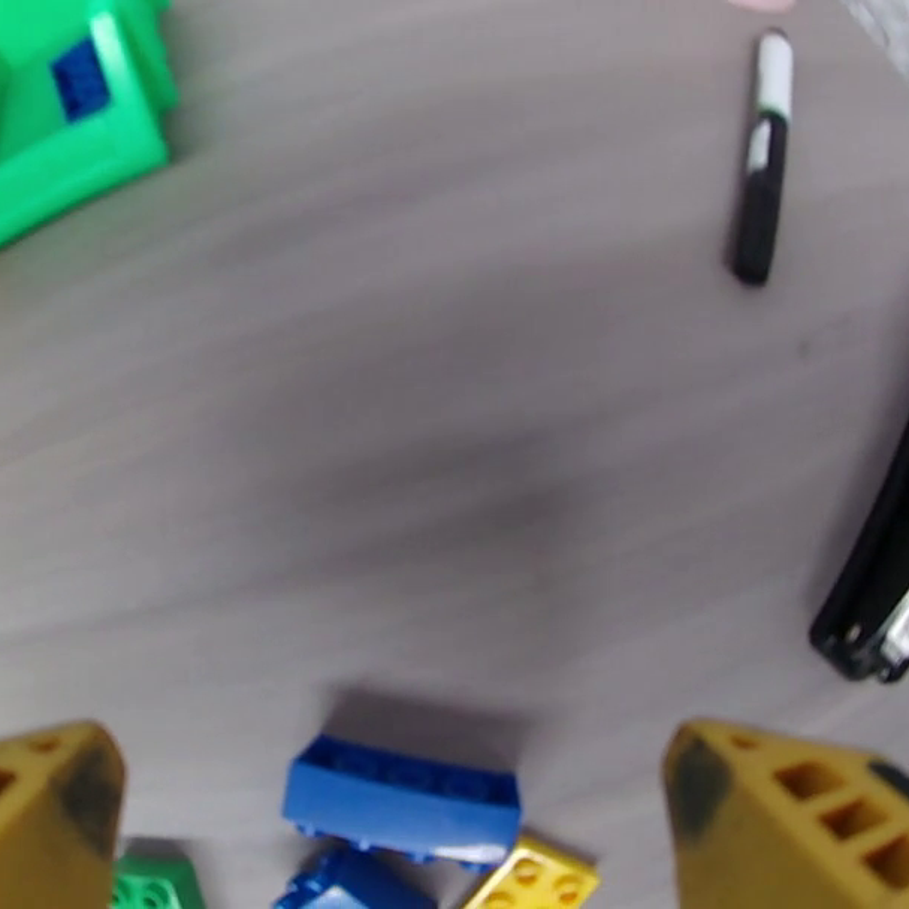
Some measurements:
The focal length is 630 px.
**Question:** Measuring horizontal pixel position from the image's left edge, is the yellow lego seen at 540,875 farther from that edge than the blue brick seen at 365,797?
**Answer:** yes

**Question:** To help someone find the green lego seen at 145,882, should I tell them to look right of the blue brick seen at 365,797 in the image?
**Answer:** no

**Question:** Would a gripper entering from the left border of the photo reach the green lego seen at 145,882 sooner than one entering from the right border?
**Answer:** yes

